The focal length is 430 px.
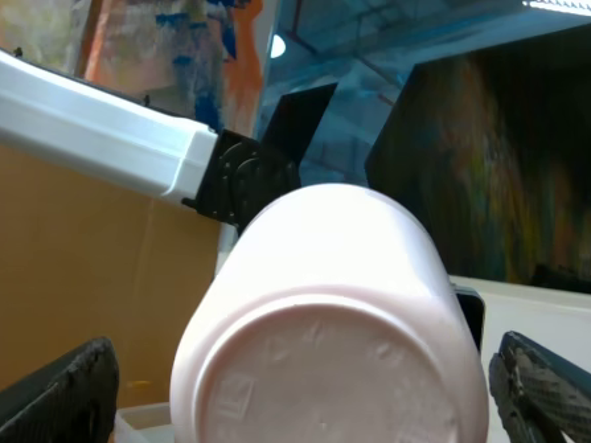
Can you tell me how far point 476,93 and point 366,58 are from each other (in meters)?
2.14

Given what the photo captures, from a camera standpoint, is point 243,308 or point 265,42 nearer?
point 243,308

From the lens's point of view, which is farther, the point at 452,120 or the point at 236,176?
the point at 452,120

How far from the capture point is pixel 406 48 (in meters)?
2.84

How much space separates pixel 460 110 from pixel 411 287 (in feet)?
3.58

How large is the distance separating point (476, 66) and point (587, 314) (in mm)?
708

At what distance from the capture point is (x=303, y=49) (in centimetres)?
347.9

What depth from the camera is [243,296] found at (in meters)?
0.08

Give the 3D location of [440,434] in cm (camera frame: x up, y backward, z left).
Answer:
(-3.6, -7.2, -2.5)

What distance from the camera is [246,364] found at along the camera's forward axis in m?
0.07

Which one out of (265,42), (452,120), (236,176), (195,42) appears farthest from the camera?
(265,42)

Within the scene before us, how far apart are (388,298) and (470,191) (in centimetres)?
108.7

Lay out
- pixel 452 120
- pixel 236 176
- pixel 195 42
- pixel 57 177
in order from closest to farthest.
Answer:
pixel 236 176 < pixel 57 177 < pixel 452 120 < pixel 195 42

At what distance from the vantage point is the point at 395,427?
0.07 metres

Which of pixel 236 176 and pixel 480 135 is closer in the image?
pixel 236 176

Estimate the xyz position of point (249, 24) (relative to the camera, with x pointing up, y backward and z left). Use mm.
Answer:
(600, -1293, 140)

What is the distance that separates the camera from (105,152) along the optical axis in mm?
291

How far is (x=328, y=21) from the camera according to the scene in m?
3.35

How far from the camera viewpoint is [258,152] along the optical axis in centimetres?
29.8

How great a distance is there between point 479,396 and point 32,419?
0.07 meters

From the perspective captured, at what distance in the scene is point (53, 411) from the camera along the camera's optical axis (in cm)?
7.2

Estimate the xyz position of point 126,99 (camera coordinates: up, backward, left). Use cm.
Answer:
(8.5, -29.9, 11.9)

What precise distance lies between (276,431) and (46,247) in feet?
3.29
